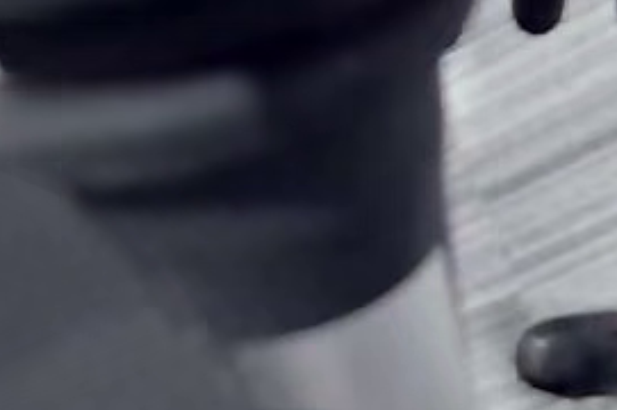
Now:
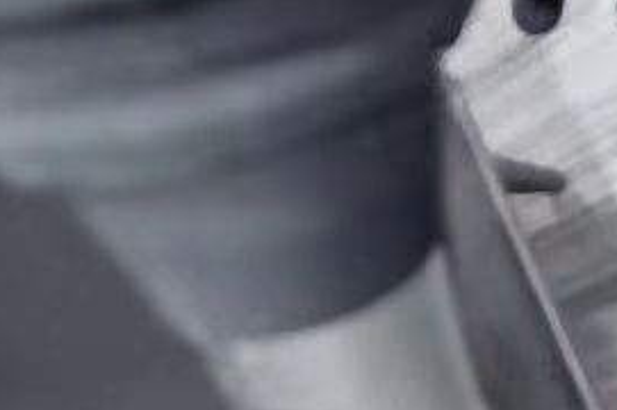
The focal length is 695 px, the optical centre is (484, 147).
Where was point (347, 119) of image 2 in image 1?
on the gripper
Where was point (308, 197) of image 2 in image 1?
on the gripper
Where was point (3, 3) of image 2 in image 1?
on the gripper
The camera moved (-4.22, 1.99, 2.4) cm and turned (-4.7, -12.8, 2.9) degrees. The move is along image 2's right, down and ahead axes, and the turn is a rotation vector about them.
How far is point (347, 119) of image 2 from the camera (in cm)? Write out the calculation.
Match in image 1: it moves with the camera, so can't triangulate
Depth ≈ 6.2 cm
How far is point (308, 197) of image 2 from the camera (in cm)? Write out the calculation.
Match in image 1: it moves with the camera, so can't triangulate
Depth ≈ 6.4 cm
